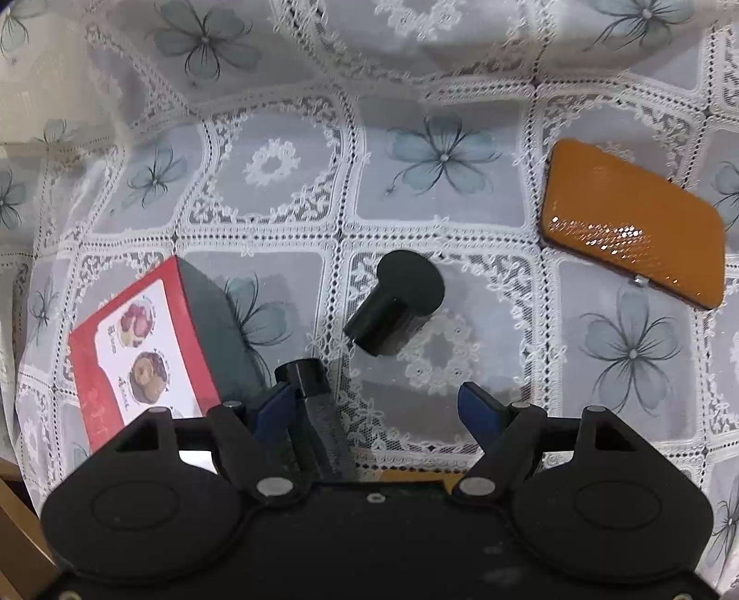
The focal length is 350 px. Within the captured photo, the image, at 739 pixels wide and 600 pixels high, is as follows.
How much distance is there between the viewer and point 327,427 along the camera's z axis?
6.16 inches

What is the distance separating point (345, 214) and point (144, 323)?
0.135m

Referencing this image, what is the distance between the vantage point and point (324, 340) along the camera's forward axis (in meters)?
0.194

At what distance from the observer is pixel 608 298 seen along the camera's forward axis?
0.576 feet

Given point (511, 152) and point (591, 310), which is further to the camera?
point (511, 152)

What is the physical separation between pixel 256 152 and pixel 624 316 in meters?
0.283

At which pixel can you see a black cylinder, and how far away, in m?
(314, 406), 0.158 m

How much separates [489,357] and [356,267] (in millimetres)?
92

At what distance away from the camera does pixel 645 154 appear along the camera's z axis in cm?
16.2

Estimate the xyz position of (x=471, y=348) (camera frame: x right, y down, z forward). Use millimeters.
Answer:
(52, 23, 181)

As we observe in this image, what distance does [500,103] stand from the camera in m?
0.175

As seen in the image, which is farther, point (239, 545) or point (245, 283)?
point (245, 283)

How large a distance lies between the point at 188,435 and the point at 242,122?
23.6 cm

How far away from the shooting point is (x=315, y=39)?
138mm

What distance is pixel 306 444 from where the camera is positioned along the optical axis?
0.500 feet

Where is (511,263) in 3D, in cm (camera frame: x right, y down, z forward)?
(7.9, -2.5, 19.0)

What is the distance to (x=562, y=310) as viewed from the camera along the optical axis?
0.588 ft

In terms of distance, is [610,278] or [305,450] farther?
[610,278]

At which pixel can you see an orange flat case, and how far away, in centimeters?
(632, 226), 16.7 centimeters
